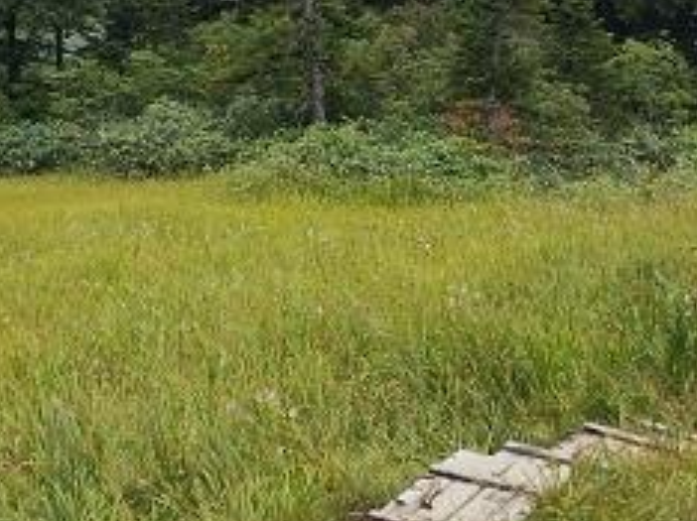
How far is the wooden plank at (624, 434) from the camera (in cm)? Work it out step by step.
Endpoints: (581, 431), (666, 443)
True size ≈ 37.4 cm
Size in the image = √((666 - 581)² + (443 - 431)²) = 86 px
Focal length ≈ 1230 px
Distance from the camera = focal length · true size / size in the image = 1230 · 37.4 / 86 = 534.9 cm
